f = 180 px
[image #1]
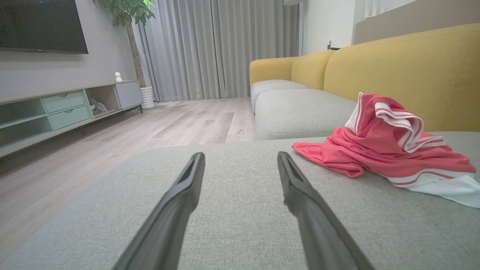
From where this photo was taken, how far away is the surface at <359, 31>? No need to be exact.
roughly 1.5 meters

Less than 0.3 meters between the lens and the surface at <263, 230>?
yes

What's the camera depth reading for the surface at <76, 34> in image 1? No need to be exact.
roughly 2.0 meters

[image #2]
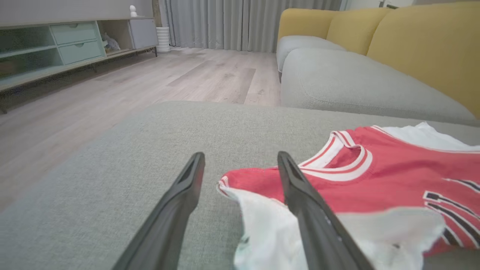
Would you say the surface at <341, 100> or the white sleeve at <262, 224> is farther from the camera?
the surface at <341, 100>

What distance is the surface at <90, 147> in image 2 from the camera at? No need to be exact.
roughly 0.3 meters

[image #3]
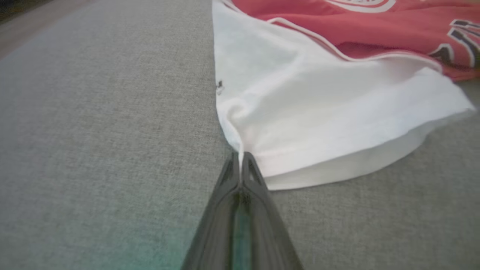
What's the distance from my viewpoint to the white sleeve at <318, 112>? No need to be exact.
roughly 0.1 meters

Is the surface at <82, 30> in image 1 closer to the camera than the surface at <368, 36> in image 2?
no

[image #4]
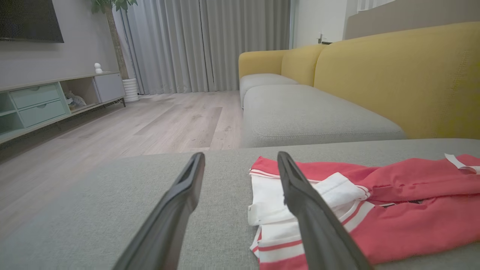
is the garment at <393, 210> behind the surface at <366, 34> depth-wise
no

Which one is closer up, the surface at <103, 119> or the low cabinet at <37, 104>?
the low cabinet at <37, 104>

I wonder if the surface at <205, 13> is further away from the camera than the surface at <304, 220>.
yes

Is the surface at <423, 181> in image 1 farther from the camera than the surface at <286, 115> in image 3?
yes

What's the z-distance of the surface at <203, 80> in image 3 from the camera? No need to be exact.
roughly 0.1 meters

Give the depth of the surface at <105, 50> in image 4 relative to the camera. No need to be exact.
roughly 2.7 meters

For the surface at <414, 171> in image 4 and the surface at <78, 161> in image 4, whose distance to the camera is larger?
the surface at <78, 161> in image 4

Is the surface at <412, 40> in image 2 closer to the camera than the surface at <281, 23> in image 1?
yes

